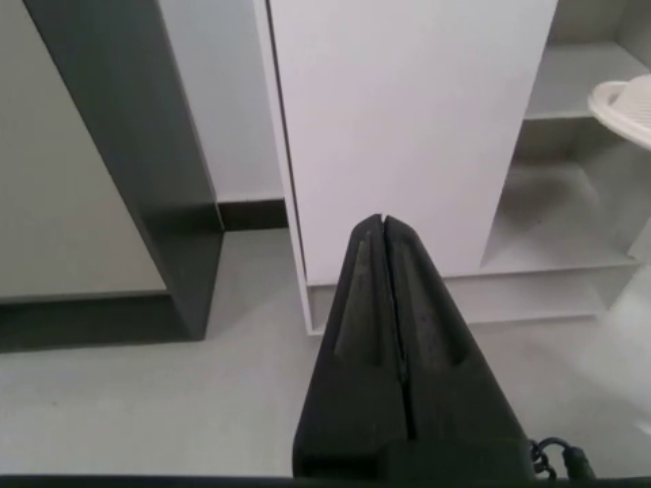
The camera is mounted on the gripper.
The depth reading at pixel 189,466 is 56.4 centimetres.
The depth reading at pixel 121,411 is 61.5 centimetres.
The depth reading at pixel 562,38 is 59.4 centimetres.
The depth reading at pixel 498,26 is 36.5 centimetres.
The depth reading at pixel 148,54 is 55.3 centimetres.
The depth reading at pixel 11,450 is 58.9 centimetres.
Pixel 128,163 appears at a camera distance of 48.5 centimetres.
